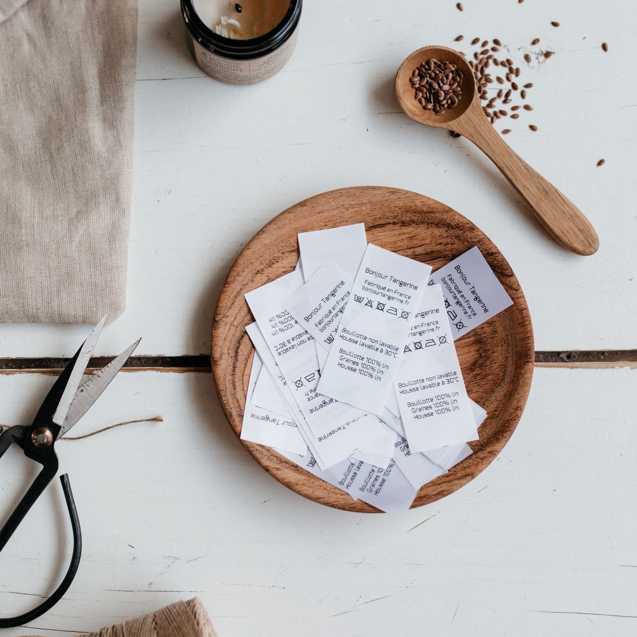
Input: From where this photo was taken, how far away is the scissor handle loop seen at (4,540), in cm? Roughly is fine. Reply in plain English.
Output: From where the picture was taken, the scissor handle loop seen at (4,540) is about 49 cm away.
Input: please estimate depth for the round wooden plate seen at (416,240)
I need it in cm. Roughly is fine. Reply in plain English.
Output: In this image, the depth of the round wooden plate seen at (416,240) is roughly 51 cm.
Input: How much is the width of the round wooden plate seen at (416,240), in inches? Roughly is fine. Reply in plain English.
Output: The round wooden plate seen at (416,240) is roughly 7 in across.
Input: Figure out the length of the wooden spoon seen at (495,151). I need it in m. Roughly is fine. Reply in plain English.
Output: In the real world, the longest dimension of the wooden spoon seen at (495,151) is about 0.15 m.
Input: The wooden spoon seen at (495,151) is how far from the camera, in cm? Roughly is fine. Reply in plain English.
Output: The range from the camera to the wooden spoon seen at (495,151) is 52 cm.
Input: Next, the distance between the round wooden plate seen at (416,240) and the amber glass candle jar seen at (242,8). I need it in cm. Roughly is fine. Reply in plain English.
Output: In the real scene, the round wooden plate seen at (416,240) and the amber glass candle jar seen at (242,8) are separated by 16 cm, point to point.
